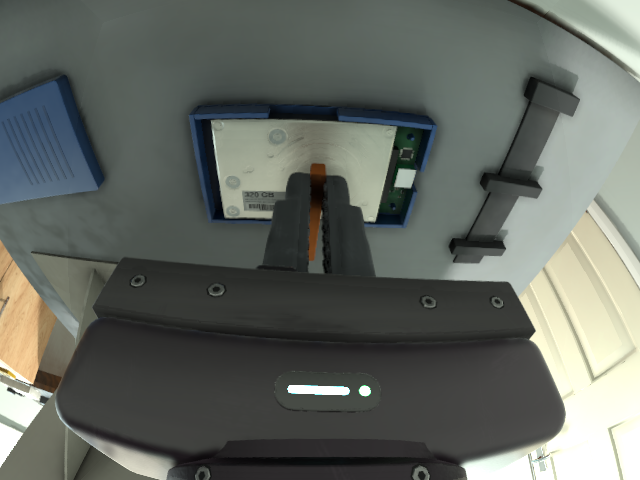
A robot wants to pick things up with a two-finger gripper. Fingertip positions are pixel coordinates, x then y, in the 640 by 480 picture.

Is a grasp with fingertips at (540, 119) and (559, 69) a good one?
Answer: Yes

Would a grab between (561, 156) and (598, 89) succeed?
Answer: No

